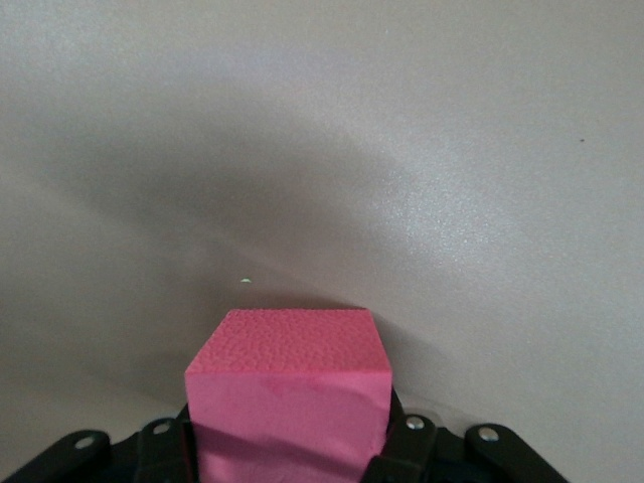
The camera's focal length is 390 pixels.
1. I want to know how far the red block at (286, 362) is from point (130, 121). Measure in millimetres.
Approximately 115 mm.
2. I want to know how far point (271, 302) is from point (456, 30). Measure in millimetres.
Approximately 131 mm.
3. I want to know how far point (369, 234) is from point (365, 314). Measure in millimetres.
Approximately 33 mm.
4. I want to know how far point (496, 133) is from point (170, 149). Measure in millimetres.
Approximately 131 mm.
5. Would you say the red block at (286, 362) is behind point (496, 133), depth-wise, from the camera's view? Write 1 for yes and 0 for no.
0
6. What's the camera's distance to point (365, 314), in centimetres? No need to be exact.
The camera is 16 cm from point (365, 314).
